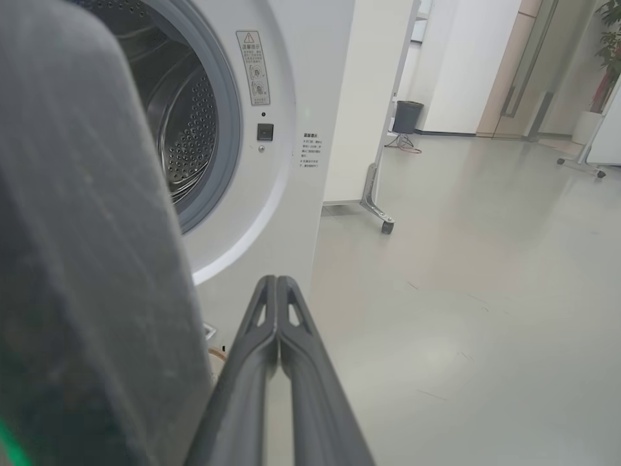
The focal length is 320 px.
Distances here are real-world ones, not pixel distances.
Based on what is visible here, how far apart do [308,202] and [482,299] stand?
2.310 ft

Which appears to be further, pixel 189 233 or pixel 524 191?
pixel 524 191

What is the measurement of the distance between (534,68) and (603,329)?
10.640ft

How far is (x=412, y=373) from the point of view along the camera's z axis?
64.4 centimetres

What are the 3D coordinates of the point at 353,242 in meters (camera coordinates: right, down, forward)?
(0.143, 0.033, 1.092)

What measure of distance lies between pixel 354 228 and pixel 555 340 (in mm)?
640

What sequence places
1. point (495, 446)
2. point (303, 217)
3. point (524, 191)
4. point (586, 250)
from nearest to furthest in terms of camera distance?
1. point (303, 217)
2. point (495, 446)
3. point (586, 250)
4. point (524, 191)

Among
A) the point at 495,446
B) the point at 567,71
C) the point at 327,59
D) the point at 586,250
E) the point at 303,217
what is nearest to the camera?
the point at 327,59

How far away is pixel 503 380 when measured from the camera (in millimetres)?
669

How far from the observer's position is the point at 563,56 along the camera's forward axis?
327.3 cm

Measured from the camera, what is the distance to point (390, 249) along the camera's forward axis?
1.085 meters

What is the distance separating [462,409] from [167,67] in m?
0.815

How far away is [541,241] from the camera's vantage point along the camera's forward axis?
1356 millimetres

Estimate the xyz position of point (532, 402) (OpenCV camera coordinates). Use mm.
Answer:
(428, 326, 631)

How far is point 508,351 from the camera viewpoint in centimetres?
74.7

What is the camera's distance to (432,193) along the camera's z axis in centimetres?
168.6

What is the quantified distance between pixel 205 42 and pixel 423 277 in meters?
0.846

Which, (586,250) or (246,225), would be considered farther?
(586,250)

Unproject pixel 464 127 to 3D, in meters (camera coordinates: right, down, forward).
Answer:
(1.491, -1.019, 3.296)

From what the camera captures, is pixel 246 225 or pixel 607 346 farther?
pixel 607 346

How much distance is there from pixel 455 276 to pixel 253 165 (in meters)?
0.817

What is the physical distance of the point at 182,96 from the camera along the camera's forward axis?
0.578 metres

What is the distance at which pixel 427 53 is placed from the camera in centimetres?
299.3
